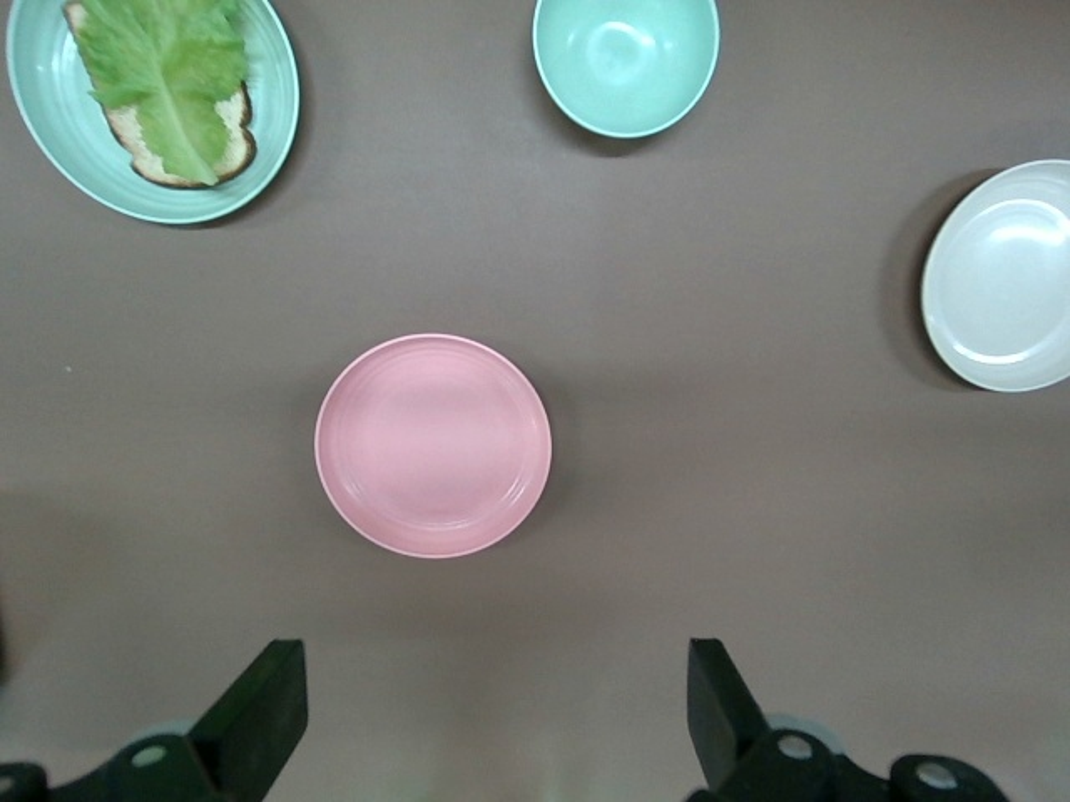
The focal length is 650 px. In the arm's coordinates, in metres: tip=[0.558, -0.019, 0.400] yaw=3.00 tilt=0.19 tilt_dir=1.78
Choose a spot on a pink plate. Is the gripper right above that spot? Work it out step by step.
Pink plate: pixel (432, 426)
Spot straight below the gripper: (496, 362)
Gap right in the image ≈ -0.058 m
Gap up in the image ≈ -0.059 m
Image right, in the arm's axes = (cos(yaw), sin(yaw)) = (cos(3.00), sin(3.00)) = (-0.990, 0.141)
Image up, in the arm's axes = (-sin(yaw), cos(yaw)) = (-0.141, -0.990)
Move = gap right * image right + gap up * image up = -0.058 * (-0.990, 0.141) + (-0.059) * (-0.141, -0.990) = (0.066, 0.050) m
Goal = tip + move = (0.558, -0.019) + (0.066, 0.050) = (0.624, 0.031) m
Distance to move = sqrt(0.066^2 + 0.050^2) = 0.083 m
Lined up (within 0.02 m)? 0.083 >= 0.02, so no
